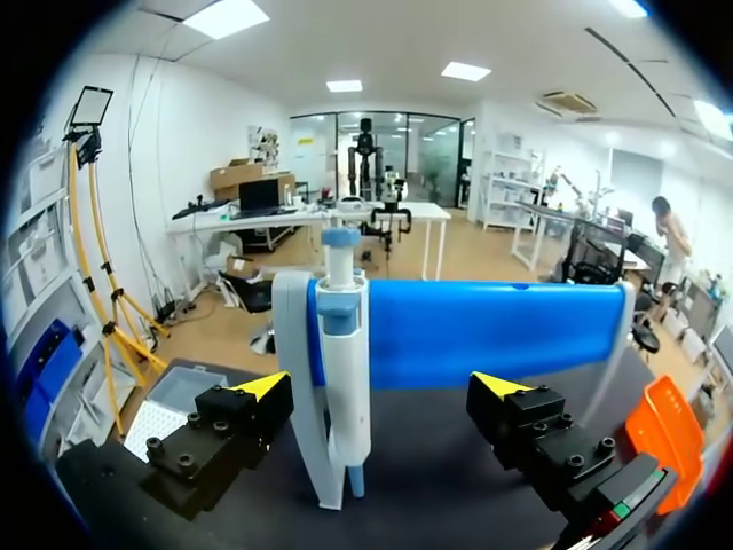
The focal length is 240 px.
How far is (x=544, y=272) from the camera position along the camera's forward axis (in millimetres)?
2567

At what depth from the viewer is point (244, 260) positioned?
1.784 metres

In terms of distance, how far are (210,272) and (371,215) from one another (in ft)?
5.850

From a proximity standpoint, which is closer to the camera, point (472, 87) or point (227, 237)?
point (227, 237)

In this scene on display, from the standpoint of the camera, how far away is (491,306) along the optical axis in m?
0.137

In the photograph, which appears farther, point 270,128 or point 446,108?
point 446,108

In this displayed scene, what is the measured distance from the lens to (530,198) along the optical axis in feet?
12.392

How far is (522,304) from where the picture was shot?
0.449ft

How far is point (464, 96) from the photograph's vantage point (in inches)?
132.92

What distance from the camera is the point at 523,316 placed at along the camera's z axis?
0.454 ft

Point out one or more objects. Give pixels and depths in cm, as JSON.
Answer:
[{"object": "pipette", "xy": [341, 345], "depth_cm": 10.7}, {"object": "stand", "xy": [493, 332], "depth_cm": 14.1}]

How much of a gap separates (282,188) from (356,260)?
1.223m

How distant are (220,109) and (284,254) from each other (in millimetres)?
2300

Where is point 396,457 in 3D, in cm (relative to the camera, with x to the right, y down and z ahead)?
(2.4, 23.2, 27.1)

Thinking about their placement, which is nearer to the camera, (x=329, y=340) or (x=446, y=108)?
(x=329, y=340)

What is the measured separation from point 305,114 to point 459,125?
3.558 m

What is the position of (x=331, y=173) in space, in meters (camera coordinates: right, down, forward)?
(-1.089, -2.616, 5.126)

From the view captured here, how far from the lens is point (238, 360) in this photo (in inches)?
54.08
